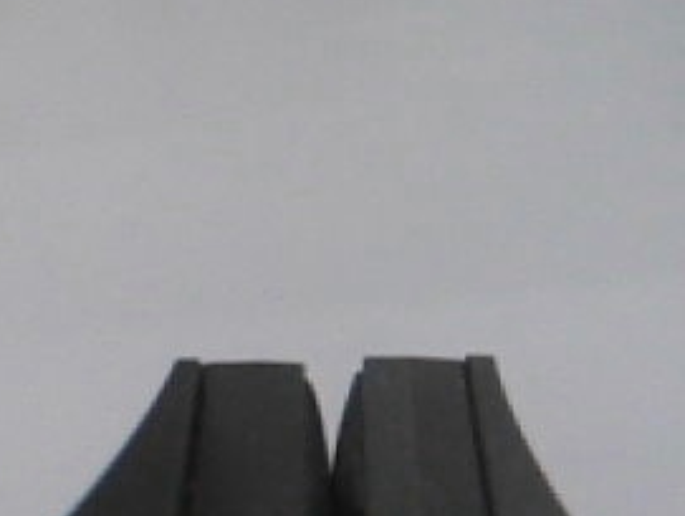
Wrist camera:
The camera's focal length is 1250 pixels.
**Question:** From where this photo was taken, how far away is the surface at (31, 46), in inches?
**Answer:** 86.1 in

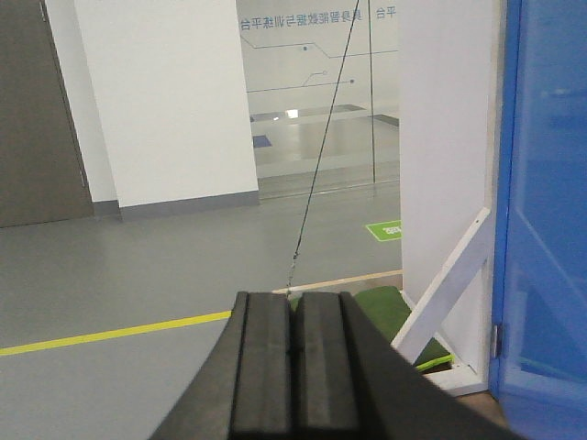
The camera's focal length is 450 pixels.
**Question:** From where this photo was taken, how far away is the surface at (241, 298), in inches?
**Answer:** 4.8 in

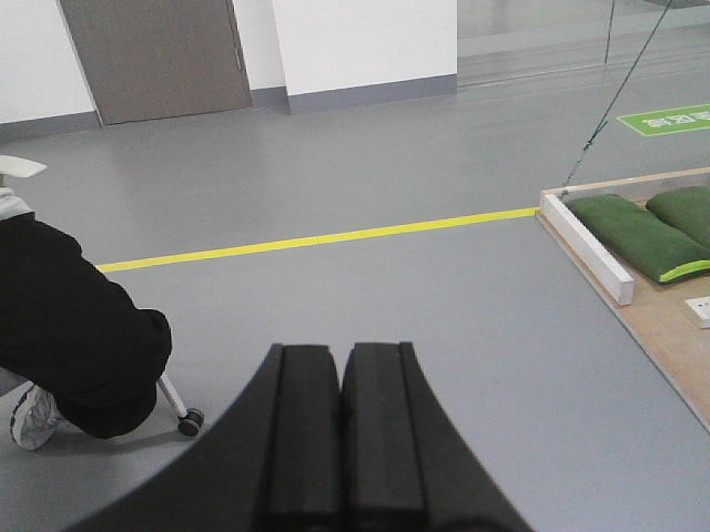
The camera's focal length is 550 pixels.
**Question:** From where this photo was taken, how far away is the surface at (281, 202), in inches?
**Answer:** 86.3 in

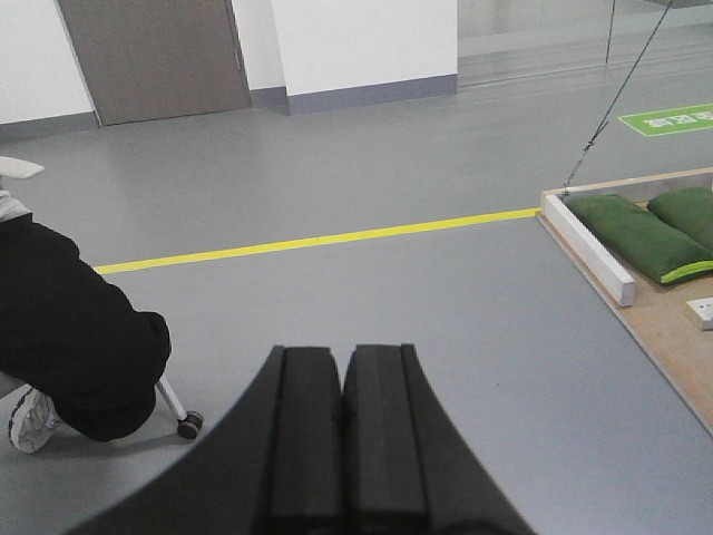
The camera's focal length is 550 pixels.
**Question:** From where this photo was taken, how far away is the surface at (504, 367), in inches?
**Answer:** 51.2 in

